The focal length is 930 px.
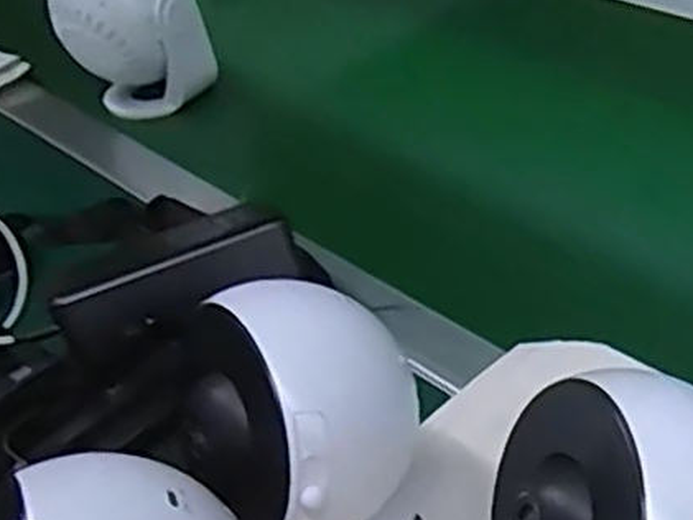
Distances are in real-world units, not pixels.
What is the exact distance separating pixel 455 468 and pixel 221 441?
12.2cm

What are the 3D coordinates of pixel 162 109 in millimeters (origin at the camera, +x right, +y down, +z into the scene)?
(-143, -117, 816)

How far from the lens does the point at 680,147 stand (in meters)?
1.048

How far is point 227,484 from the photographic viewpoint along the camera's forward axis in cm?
36.4

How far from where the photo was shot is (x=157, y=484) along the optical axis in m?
0.318

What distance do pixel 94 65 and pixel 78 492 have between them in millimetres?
560

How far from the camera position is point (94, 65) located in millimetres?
817

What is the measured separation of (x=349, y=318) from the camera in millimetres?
373

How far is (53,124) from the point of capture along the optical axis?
2.986 feet

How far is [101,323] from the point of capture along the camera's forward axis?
0.508 metres

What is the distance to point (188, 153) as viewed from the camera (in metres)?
0.825

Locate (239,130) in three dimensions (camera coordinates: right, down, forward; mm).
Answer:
(-83, -102, 814)

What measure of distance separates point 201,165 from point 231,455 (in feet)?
1.613

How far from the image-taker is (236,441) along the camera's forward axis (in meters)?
0.362

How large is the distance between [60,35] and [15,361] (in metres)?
0.359

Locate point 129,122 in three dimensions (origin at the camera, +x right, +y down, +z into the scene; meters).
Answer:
(-0.171, -0.107, 0.826)
